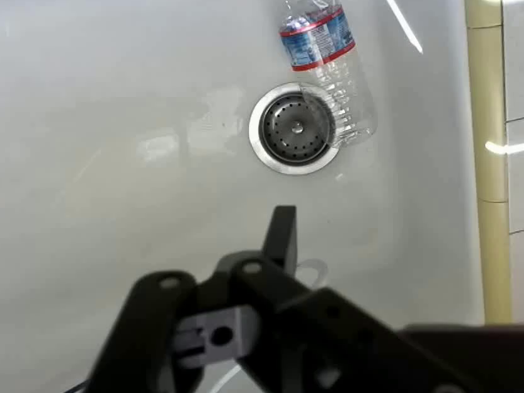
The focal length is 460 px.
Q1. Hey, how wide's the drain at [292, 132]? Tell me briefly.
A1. I'd say 3.4 inches.

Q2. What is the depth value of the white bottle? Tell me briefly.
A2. Around 17.0 inches.

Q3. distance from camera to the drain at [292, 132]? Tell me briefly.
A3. Roughly 19.4 inches.

